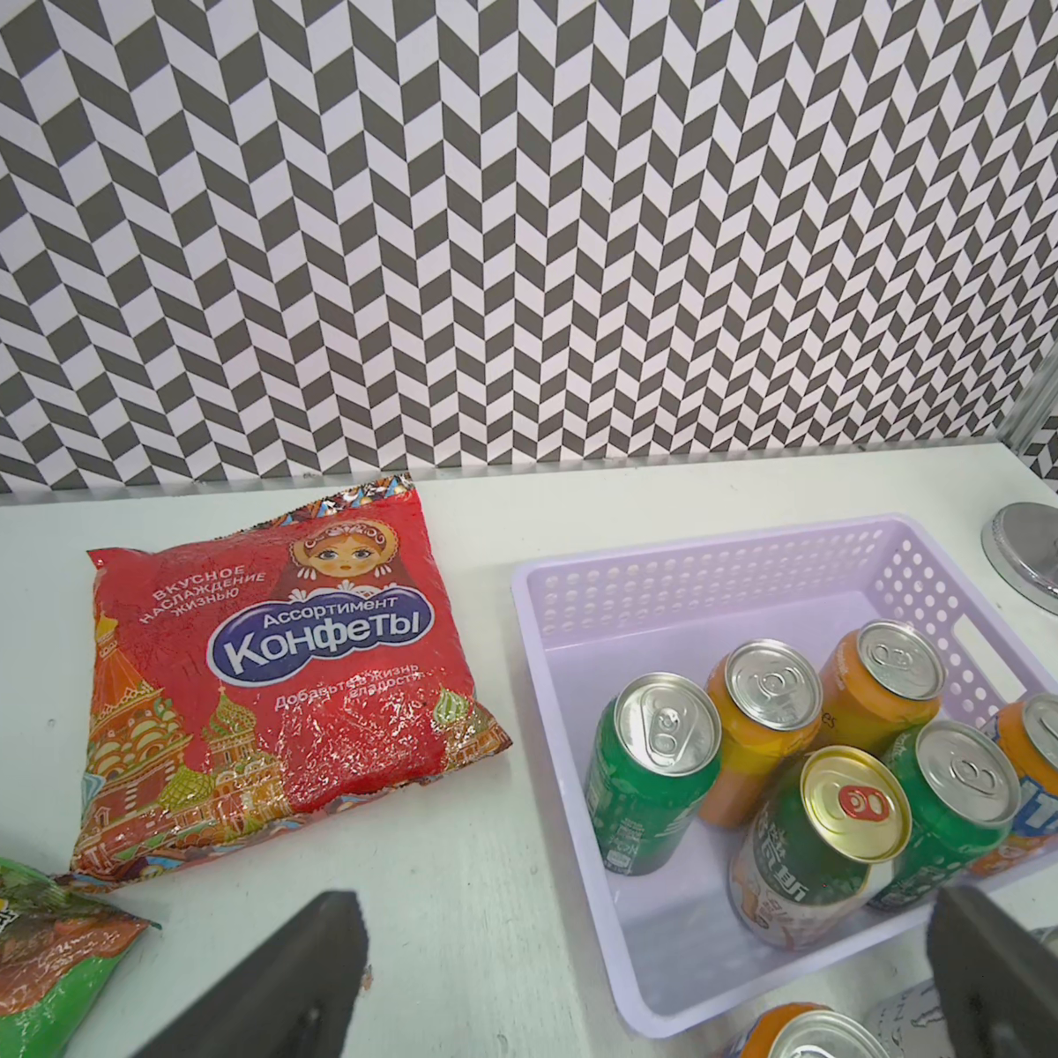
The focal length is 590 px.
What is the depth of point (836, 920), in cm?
29.7
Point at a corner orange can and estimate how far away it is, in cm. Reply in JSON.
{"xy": [1052, 736], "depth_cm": 33.1}
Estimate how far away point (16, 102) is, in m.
0.339
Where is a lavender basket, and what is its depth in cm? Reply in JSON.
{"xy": [634, 611], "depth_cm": 46.7}
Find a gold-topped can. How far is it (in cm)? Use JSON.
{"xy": [834, 821], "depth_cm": 28.5}
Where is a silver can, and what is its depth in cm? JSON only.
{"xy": [905, 1019], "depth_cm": 29.8}
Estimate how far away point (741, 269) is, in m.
0.548
